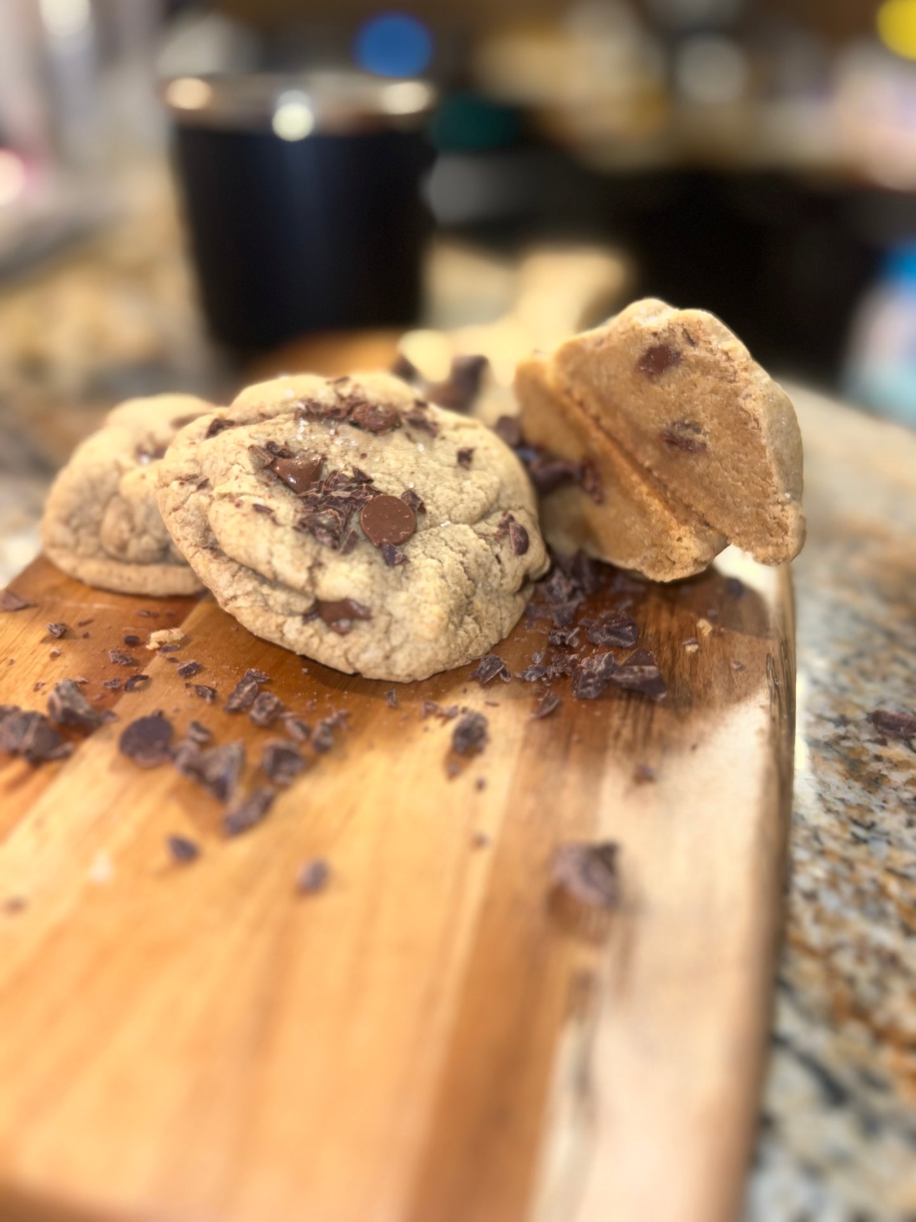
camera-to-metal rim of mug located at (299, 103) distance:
42.4 centimeters.
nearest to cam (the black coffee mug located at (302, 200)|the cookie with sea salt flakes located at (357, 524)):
The cookie with sea salt flakes.
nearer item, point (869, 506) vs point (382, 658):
Point (382, 658).
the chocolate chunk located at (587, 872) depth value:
26.0 centimeters.
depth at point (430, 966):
25.1 centimeters.
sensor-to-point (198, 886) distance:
26.1 centimeters.
